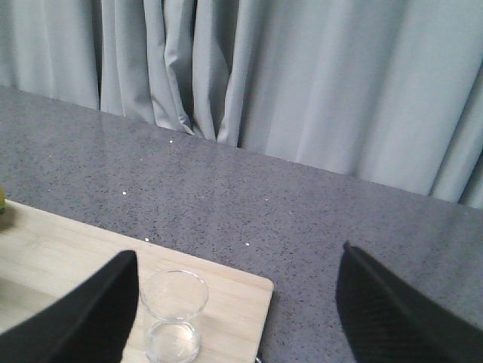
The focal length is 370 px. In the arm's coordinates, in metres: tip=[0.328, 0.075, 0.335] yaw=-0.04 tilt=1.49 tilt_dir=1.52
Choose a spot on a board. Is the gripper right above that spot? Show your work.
Board: at (53, 249)
Spot straight below the gripper: below the image
Error right in the image ≈ -0.172 m
Error up in the image ≈ 0.217 m
Image right, in the arm's axes = (cos(yaw), sin(yaw)) = (cos(-0.04), sin(-0.04)) = (0.999, -0.040)
Image up, in the arm's axes = (-sin(yaw), cos(yaw)) = (0.040, 0.999)
Move = error right · image right + error up · image up = -0.172 · (0.999, -0.040) + 0.217 · (0.040, 0.999) = (-0.163, 0.224) m
Goal = tip + move = (0.328, 0.075) + (-0.163, 0.224) = (0.165, 0.299) m
Distance to move = √((-0.163)² + 0.224²) = 0.277 m
Lined up (within 0.02 m)? 0.277 ≥ 0.02, so no
